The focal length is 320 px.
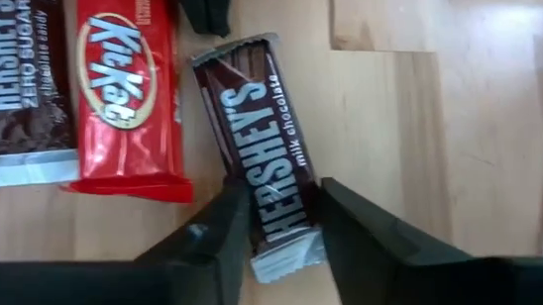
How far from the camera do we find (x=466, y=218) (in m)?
0.101

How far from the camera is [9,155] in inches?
3.15

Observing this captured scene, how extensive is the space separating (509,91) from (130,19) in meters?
0.119

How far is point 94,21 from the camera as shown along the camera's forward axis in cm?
8.1

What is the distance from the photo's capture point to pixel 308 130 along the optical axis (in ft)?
0.303

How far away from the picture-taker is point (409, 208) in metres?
0.096

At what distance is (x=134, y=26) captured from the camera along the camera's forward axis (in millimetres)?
82

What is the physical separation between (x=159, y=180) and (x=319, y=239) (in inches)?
1.82

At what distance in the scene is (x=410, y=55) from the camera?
0.320 feet

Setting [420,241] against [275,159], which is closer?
[420,241]

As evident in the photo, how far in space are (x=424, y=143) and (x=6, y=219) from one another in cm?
11.6

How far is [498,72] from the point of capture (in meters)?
0.107

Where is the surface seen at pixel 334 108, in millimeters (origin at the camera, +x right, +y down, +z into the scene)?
(18, -13, 93)

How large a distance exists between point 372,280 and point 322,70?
2.20 inches

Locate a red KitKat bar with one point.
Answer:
(127, 83)

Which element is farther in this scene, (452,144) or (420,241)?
(452,144)

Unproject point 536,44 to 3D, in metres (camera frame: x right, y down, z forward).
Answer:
(0.089, -0.037, 0.110)

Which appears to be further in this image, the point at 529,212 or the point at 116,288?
the point at 529,212
